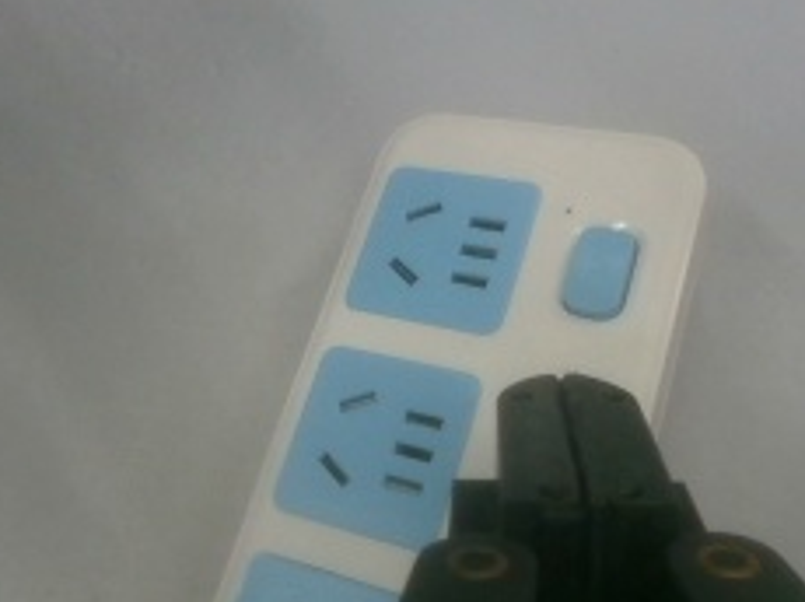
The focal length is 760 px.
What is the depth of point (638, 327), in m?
0.141
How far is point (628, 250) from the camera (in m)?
0.145
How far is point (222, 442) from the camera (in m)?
0.178
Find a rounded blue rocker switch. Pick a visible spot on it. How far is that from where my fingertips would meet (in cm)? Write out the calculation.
Where the fingertips would meet: pixel (552, 429), depth ≈ 11.2 cm
Rounded blue rocker switch: pixel (603, 271), depth ≈ 14.5 cm
Forward = object depth - fingertip depth = 14.5 - 11.2 = 3.3 cm
Right of the fingertips ≈ 1.2 cm
Down from the fingertips ≈ -2.8 cm
Total distance = √(forward² + right² + down²) = √(3.3² + 1.2² + (-2.8)²) = 4.5 cm
